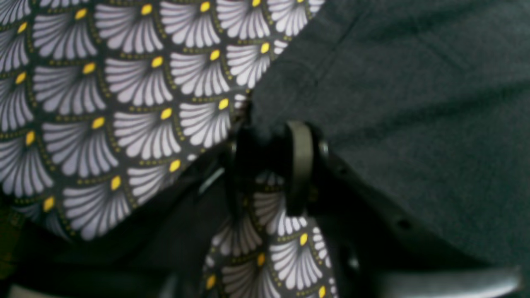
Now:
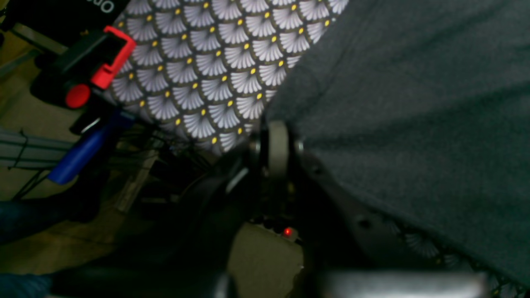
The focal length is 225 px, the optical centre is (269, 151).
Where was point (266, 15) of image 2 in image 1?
out of view
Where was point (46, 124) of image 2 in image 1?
out of view
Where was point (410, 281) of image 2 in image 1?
on the gripper
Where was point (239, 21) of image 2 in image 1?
out of view
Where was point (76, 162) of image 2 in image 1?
out of view
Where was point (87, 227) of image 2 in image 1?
out of view
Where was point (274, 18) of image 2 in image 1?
out of view
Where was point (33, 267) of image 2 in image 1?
out of view
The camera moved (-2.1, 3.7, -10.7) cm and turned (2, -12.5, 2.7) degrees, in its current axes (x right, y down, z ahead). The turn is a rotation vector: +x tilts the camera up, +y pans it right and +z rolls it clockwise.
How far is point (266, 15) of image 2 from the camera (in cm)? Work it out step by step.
Match in image 1: out of view, so can't triangulate
Depth by eye ≈ 23.0 cm
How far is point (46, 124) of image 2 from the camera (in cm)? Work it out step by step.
Match in image 1: out of view, so can't triangulate
Depth by eye ≈ 105.4 cm
